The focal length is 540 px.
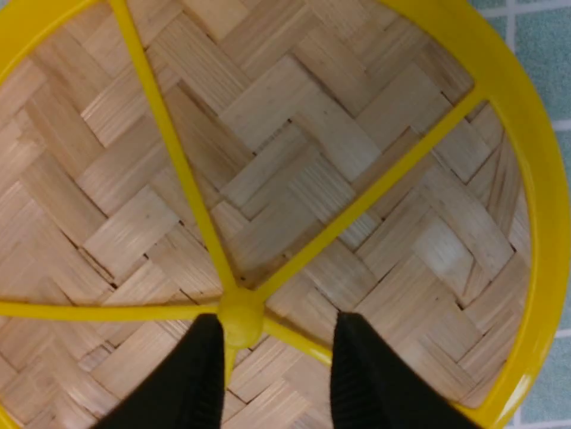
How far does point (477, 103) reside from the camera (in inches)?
6.73

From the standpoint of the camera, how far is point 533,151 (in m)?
0.176

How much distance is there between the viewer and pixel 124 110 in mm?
169

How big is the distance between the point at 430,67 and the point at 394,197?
0.136 ft

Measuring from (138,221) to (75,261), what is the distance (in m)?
0.024

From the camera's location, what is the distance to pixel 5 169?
16.9 centimetres

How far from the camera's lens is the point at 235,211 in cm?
16.6

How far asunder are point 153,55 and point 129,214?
1.96 inches

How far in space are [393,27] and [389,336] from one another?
0.097 metres

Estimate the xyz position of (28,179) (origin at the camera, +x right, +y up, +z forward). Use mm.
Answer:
(-81, 11, 168)

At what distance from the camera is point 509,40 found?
18.2 centimetres

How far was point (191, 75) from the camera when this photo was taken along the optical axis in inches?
6.50

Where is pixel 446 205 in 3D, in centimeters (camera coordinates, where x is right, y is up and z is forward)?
(5.1, 0.3, 17.3)

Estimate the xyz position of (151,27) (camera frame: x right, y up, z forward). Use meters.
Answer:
(-0.041, 0.057, 0.164)

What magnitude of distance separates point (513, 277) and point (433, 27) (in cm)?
8.5

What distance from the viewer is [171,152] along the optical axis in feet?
0.542

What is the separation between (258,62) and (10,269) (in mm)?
103

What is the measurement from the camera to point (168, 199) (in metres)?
0.167
